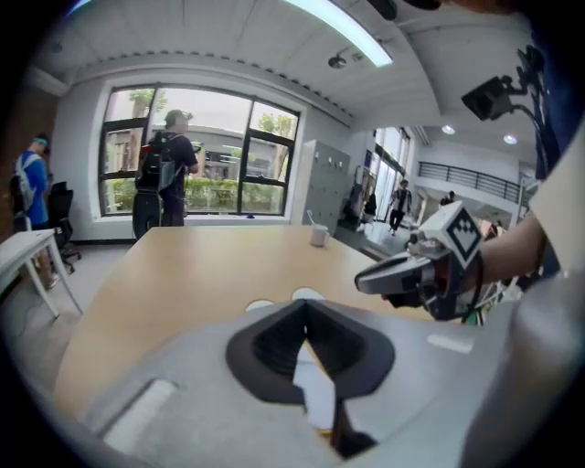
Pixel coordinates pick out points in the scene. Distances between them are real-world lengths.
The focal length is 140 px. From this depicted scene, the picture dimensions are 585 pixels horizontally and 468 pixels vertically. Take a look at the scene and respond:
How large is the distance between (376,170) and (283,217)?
3545mm

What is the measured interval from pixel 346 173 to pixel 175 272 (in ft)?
9.083

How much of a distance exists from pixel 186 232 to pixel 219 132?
217.0 cm

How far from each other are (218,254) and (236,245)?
0.322ft

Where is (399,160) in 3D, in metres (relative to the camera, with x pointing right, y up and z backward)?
(3.982, 2.787, -4.303)

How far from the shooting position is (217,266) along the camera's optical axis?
382 mm

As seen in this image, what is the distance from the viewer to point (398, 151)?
4160 millimetres

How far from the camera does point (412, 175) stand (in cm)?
451.6

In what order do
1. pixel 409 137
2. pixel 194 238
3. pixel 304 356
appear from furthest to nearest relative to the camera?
1. pixel 409 137
2. pixel 194 238
3. pixel 304 356

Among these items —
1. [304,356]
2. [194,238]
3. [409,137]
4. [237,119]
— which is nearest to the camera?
[304,356]

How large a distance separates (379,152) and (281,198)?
12.132ft

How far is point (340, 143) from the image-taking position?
102.48 inches

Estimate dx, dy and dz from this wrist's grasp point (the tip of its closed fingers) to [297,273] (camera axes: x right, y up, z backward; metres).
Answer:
(-0.009, -0.083, -0.320)

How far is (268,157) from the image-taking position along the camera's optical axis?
7.650 ft

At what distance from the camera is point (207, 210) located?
6.972 feet

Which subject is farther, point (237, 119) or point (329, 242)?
point (237, 119)

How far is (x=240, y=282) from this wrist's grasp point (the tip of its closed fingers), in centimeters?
29.3

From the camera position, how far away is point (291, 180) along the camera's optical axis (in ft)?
8.432

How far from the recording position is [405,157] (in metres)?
4.376

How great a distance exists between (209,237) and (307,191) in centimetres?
182.0

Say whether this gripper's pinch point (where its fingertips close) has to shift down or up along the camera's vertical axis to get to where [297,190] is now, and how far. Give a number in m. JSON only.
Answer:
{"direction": "up", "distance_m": 0.782}

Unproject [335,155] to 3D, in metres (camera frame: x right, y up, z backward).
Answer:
(0.639, 1.311, -2.164)

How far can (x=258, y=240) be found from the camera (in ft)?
2.024

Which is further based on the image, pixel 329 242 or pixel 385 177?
pixel 385 177

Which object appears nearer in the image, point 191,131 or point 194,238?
point 194,238

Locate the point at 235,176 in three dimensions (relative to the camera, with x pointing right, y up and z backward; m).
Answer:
(-1.087, 0.951, -2.176)

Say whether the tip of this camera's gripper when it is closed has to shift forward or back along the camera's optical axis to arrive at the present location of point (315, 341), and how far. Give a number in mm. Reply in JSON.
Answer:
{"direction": "back", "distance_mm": 24}
